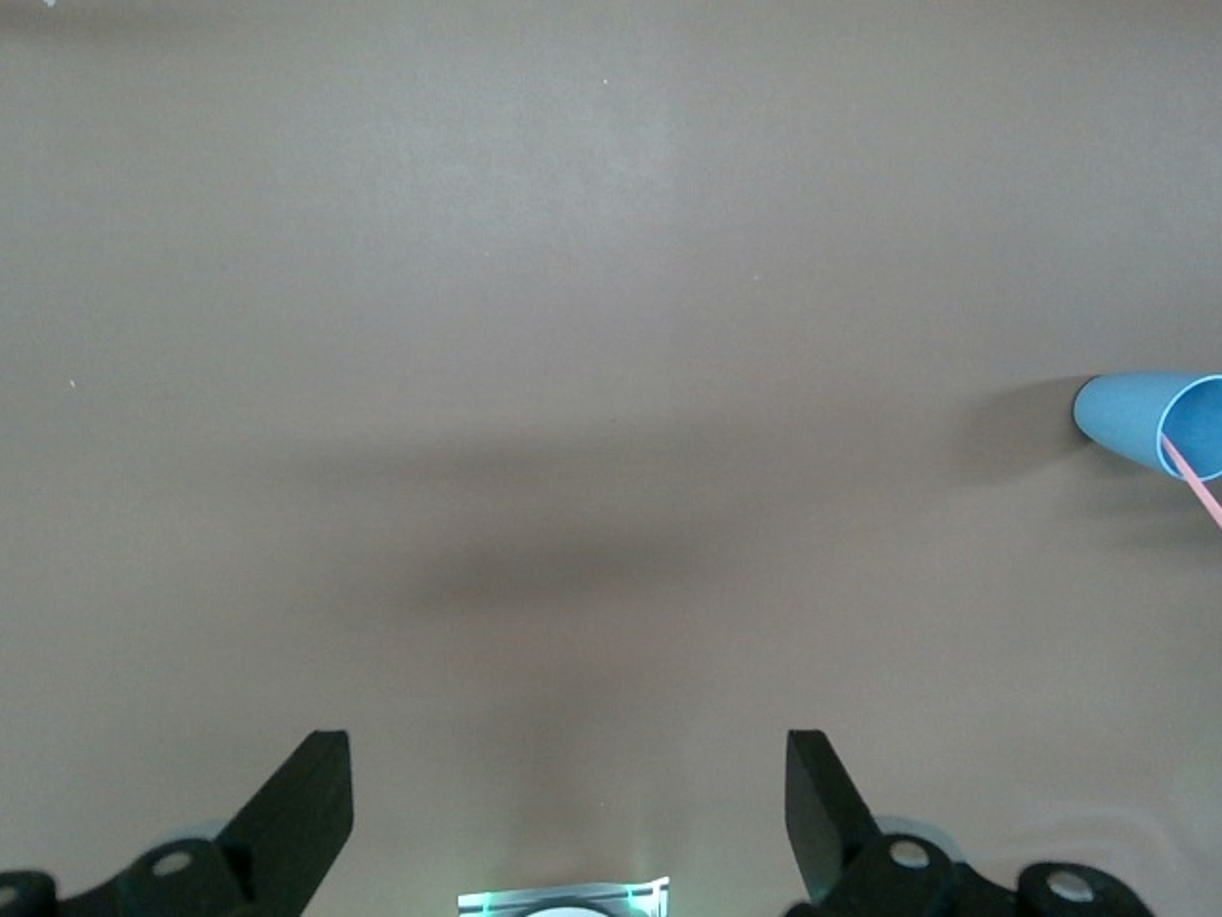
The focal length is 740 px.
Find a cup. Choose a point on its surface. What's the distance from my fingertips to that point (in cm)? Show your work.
Where the fingertips would meet: at (570, 746), depth ≈ 16.4 cm
Cup: at (1144, 413), depth ≈ 52.8 cm
Forward = object depth - fingertip depth = 52.8 - 16.4 = 36.4 cm
Right of the fingertips ≈ 39.0 cm
Down from the fingertips ≈ -10.1 cm
Distance = √(forward² + right² + down²) = √(36.4² + 39.0² + (-10.1)²) = 54.3 cm
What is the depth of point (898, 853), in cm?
10.4
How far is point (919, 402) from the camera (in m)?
0.595
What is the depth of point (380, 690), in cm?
61.4
